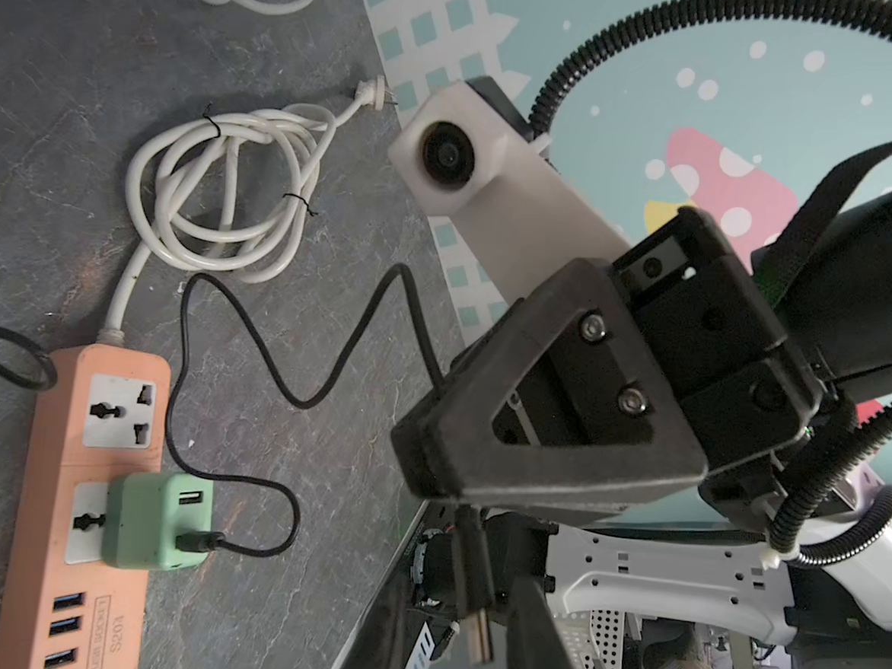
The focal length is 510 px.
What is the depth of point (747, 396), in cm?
14.0
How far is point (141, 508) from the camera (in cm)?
23.7
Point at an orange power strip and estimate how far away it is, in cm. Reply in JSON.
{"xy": [69, 630], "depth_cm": 23.0}
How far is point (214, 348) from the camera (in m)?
0.352
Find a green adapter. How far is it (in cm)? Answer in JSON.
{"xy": [160, 507], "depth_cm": 23.3}
